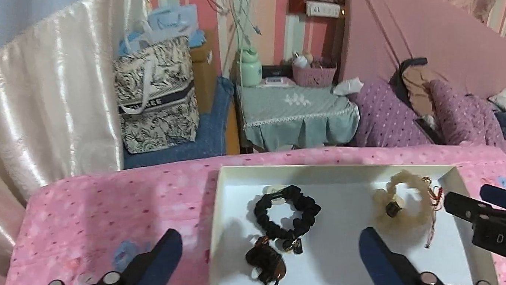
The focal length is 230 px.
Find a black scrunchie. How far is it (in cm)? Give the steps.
Position in the image: (291, 194)
Endpoints: (261, 197), (308, 230)
Apparent size = sqrt((308 - 261)^2 + (230 - 197)^2) = 57 px
Actual size: about 6.0 cm
Distance from the camera = focal length * actual size / apparent size = 230 * 6.0 / 57 = 24.2 cm
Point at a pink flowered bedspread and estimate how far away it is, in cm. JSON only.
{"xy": [76, 220], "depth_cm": 21.4}
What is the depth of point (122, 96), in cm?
52.6
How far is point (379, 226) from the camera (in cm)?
23.2
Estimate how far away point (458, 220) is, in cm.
23.2
